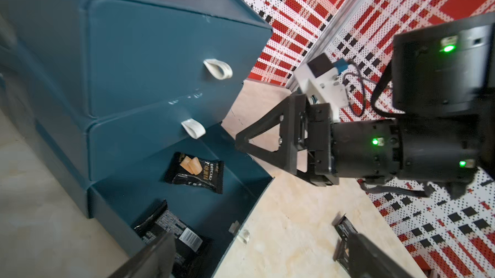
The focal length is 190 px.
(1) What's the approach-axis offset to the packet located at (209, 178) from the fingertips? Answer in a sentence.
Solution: The forward offset of the packet located at (209, 178) from the gripper's fingertips along the tool axis is 16.9 cm.
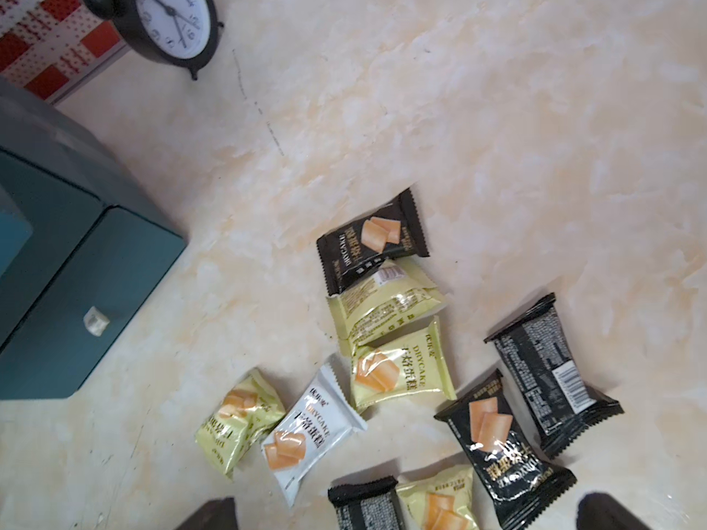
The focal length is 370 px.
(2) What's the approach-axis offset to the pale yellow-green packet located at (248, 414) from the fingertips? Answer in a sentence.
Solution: The forward offset of the pale yellow-green packet located at (248, 414) from the gripper's fingertips along the tool axis is 15.5 cm.
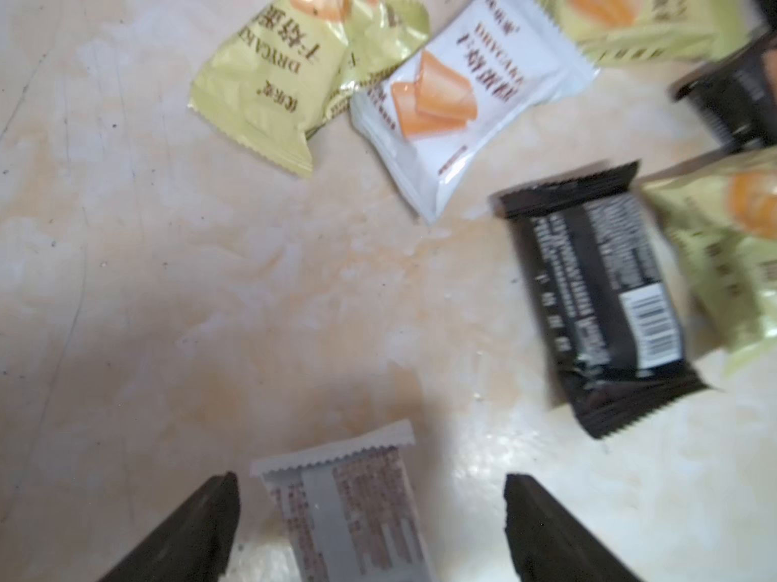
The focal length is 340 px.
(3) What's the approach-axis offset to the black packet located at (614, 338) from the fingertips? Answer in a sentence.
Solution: The forward offset of the black packet located at (614, 338) from the gripper's fingertips along the tool axis is 4.2 cm.
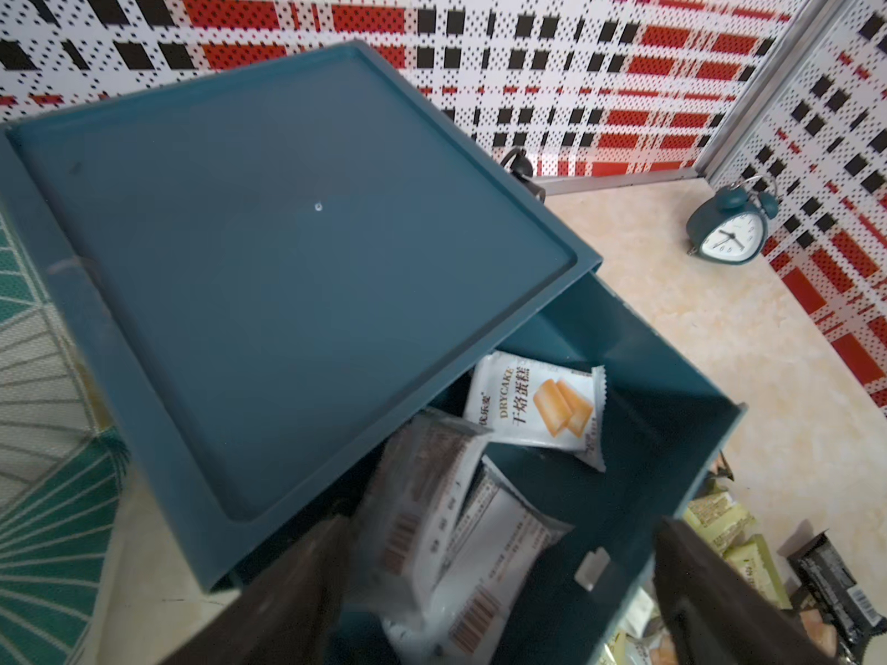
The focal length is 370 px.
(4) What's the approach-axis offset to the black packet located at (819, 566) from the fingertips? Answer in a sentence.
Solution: The forward offset of the black packet located at (819, 566) from the gripper's fingertips along the tool axis is 15.3 cm.
